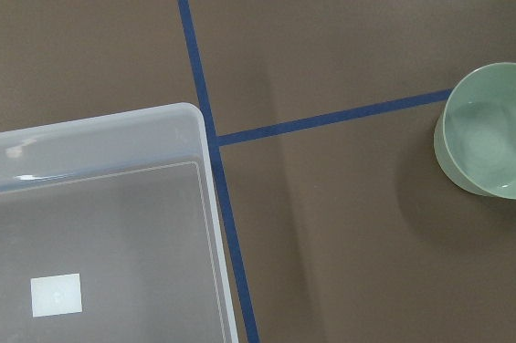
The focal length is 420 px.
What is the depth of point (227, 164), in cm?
39.5
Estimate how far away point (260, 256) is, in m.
0.386
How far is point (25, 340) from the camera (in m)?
0.378
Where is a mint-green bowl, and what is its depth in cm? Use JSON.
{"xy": [483, 134], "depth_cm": 39.8}
